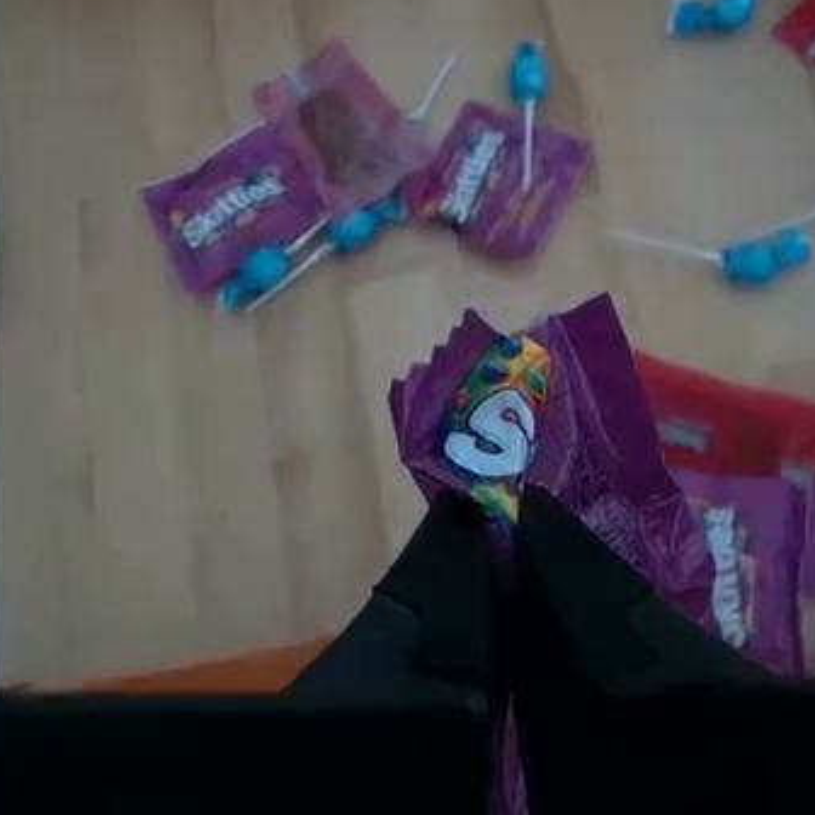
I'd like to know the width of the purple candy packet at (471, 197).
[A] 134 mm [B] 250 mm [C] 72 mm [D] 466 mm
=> C
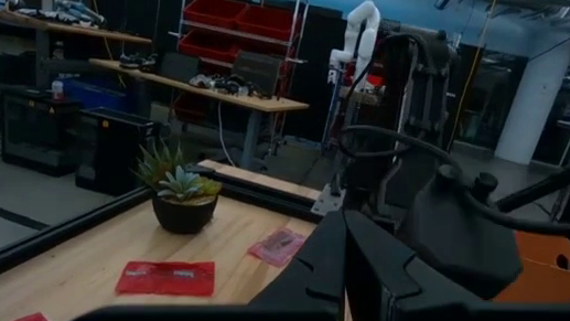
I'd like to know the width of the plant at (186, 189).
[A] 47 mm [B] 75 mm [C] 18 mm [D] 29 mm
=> A
